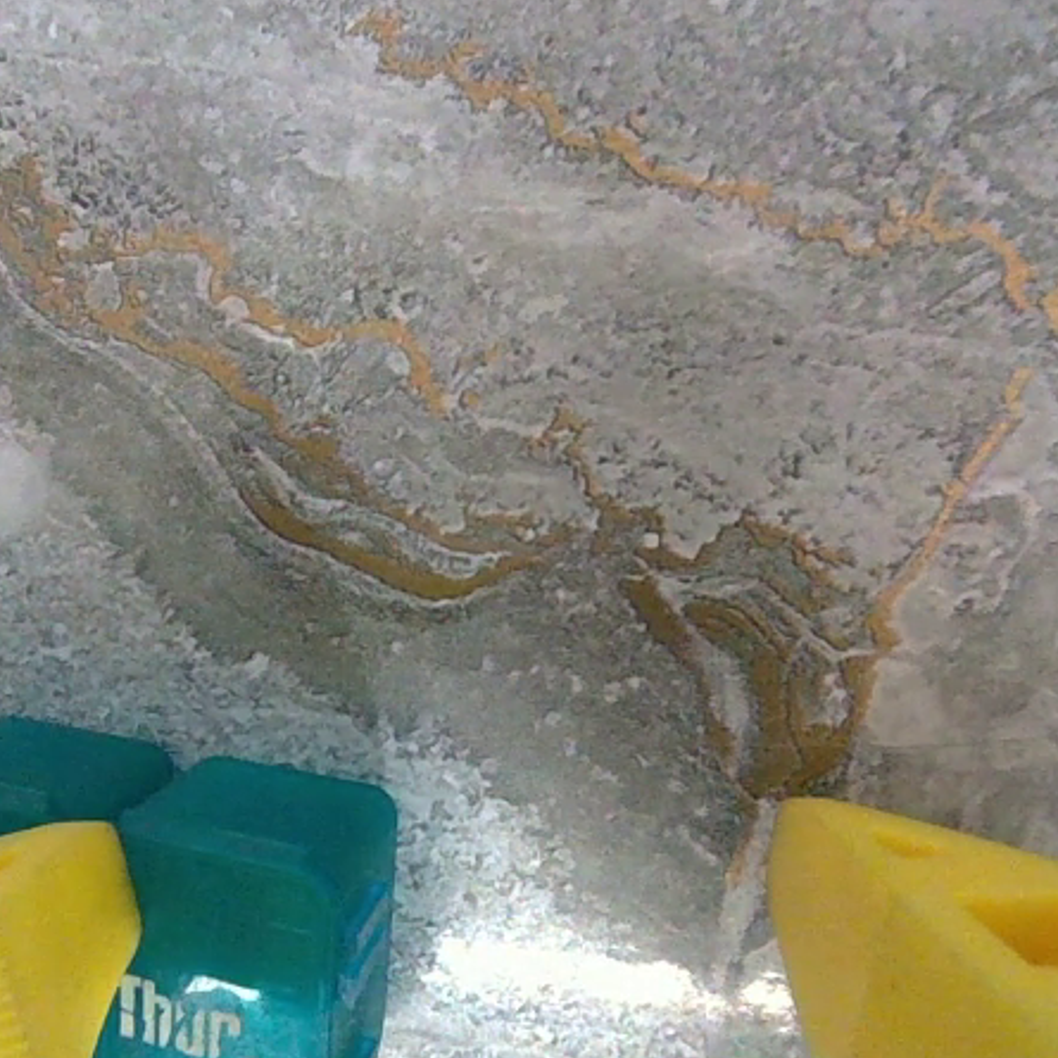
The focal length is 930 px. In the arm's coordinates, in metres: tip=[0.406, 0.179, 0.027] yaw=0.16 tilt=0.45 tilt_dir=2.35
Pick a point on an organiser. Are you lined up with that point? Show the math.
Organiser: at (253, 845)
Spot straight below the gripper: (474, 800)
Error right in the picture: about -0.017 m
Error up in the picture: about 0.003 m
Picture right, in the arm's axes = (cos(yaw), sin(yaw)) = (cos(0.16), sin(0.16)) = (0.987, 0.159)
Picture up, in the arm's axes = (-sin(yaw), cos(yaw)) = (-0.159, 0.987)
Move = error right * picture right + error up * picture up = -0.017 * (0.987, 0.159) + 0.003 * (-0.159, 0.987) = (-0.017, 0.000) m
Target = tip + move = (0.406, 0.179) + (-0.017, 0.000) = (0.389, 0.179) m
Distance to move = sqrt((-0.017)^2 + 0.000^2) = 0.017 m
Lined up (within 0.02 m)? 0.017 < 0.02, so yes
